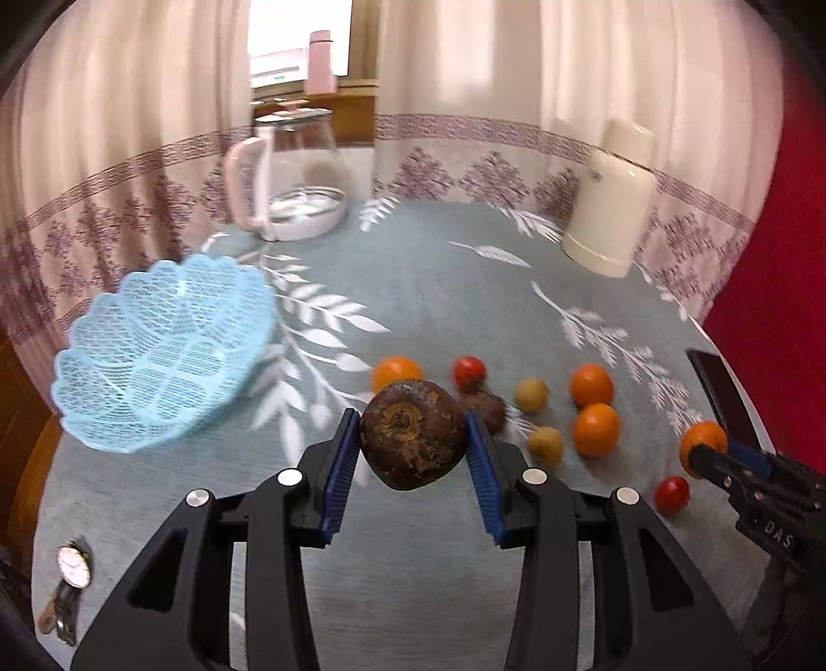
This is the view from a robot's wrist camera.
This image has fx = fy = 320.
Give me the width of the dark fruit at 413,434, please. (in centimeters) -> approx. 3.9 centimeters
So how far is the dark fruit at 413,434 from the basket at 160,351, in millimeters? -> approx. 269 millimeters
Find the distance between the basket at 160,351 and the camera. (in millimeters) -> approx. 232 millimeters
